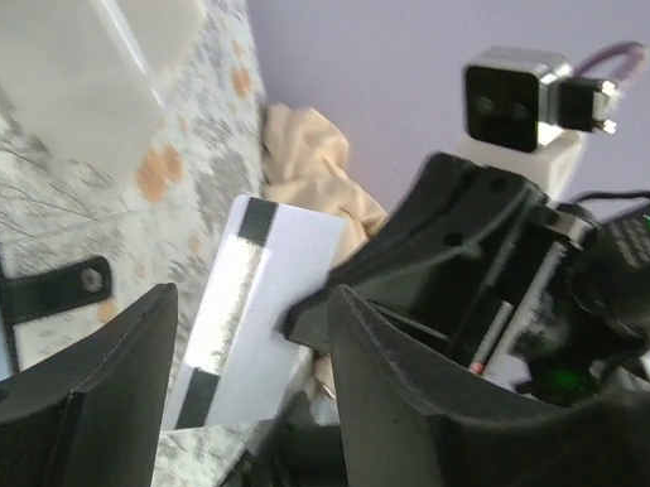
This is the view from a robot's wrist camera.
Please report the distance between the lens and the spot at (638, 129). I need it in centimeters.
72.8
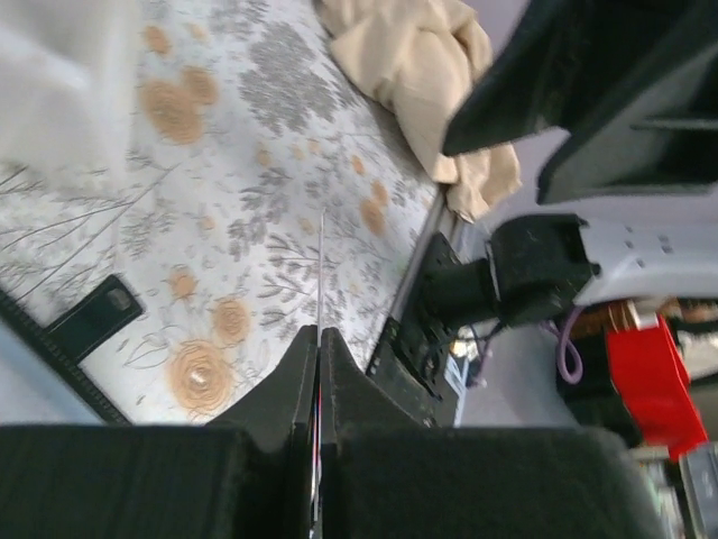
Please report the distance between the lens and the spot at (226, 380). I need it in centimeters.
27.4
